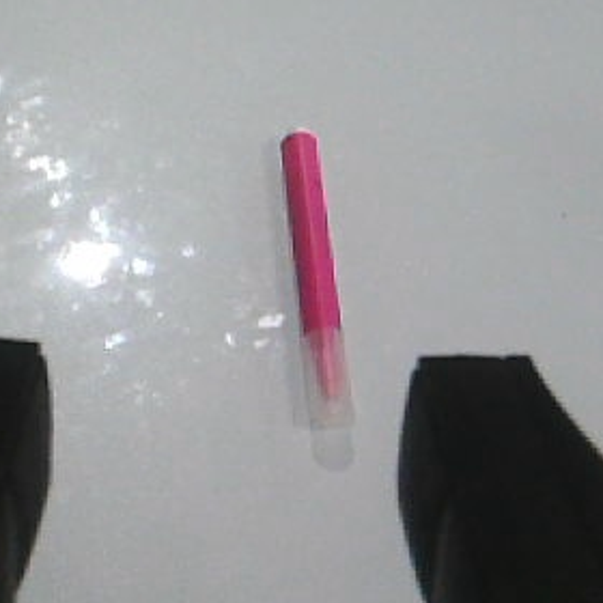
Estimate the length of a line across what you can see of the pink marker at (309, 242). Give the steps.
True size: about 12.3 cm
Endpoints: (296, 132), (333, 425)
Apparent size = sqrt((333 - 296)^2 + (425 - 132)^2) = 295 px
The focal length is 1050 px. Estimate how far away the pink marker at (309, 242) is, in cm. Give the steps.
Depth = focal length * true size / apparent size = 1050 * 12.3 / 295 = 43.8 cm
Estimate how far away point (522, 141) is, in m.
0.473
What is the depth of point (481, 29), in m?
0.510
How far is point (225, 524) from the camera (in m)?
0.366
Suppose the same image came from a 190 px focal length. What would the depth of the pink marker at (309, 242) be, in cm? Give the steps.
Depth = focal length * true size / apparent size = 190 * 12.3 / 295 = 7.9 cm
